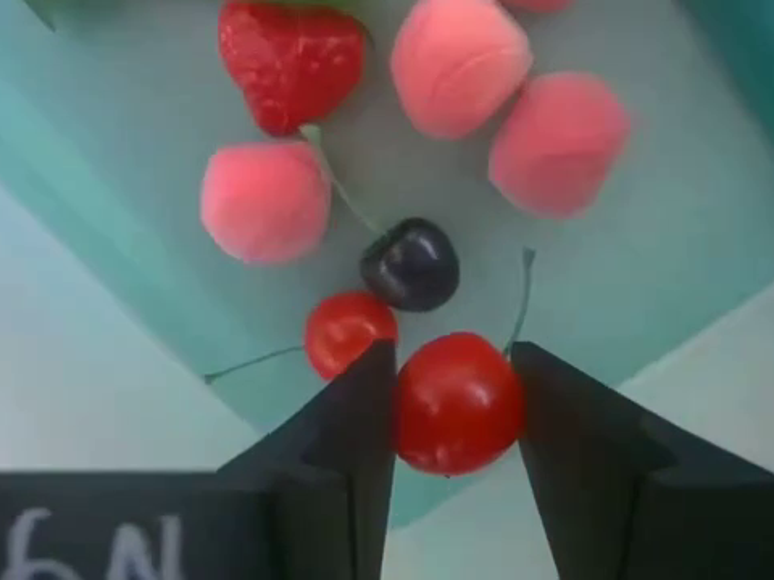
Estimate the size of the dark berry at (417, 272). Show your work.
Real size ≈ 2.5 cm
Opposite edges: (380, 235), (445, 300)
Size in pixels = √((445 - 380)² + (300 - 235)²) = 92 px
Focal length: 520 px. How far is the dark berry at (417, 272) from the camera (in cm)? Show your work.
Distance from the camera = focal length × real size / size in pixels = 520 × 2.5 / 92 = 14.1 cm
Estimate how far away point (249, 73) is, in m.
0.120
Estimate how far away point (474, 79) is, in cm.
11.5
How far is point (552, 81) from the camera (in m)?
0.117
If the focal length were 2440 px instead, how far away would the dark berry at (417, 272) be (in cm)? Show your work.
Distance from the camera = focal length × real size / size in pixels = 2440 × 2.5 / 92 = 66.3 cm
